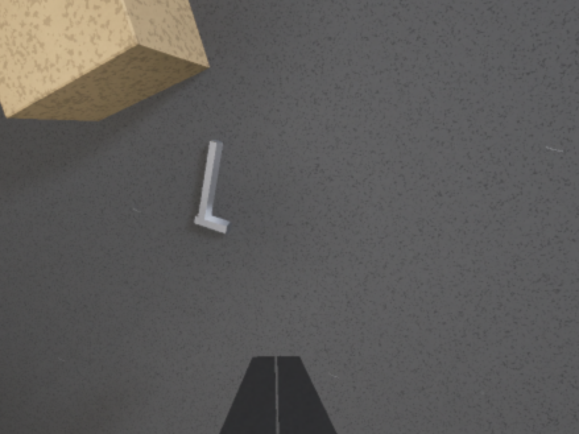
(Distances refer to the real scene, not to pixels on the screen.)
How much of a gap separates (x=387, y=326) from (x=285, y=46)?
161 millimetres

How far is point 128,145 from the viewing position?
0.740ft

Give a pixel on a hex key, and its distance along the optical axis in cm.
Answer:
[209,191], 20.8 cm

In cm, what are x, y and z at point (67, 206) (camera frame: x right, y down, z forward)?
(-16.4, -0.8, 25.3)

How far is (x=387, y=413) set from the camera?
215 millimetres

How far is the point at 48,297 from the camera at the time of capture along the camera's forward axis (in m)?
0.281

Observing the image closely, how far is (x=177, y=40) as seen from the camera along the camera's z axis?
0.561ft

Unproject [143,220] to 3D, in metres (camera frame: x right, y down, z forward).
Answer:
(-0.100, 0.002, 0.236)

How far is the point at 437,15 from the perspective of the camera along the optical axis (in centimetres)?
16.2

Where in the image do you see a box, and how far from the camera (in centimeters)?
(77, 4), 14.4 centimeters

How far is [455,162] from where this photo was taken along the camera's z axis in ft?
0.572

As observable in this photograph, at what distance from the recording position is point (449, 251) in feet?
0.605

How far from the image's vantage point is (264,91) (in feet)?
0.631

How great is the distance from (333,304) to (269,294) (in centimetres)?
3.9
